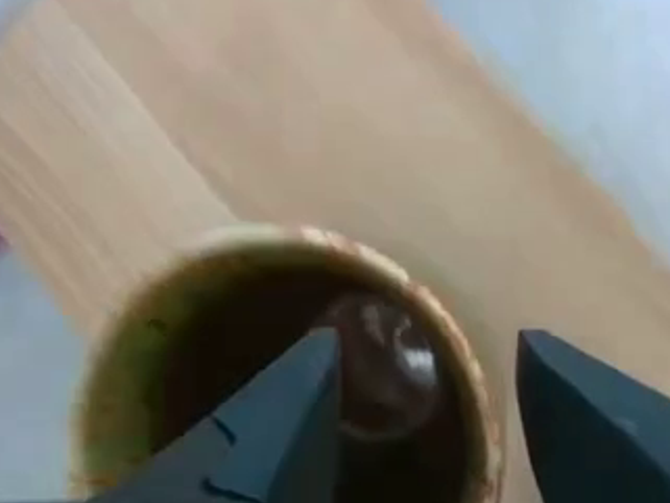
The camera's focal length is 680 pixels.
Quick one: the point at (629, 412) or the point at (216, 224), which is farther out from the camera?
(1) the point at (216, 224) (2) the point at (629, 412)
1

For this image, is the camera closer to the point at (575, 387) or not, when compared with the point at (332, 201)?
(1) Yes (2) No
1

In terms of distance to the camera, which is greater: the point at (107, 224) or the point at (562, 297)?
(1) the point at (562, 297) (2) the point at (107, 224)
2

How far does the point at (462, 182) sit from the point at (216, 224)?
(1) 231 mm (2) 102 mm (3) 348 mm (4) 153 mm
2

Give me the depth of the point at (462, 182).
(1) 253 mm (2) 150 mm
1

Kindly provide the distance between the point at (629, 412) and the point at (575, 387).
9 mm

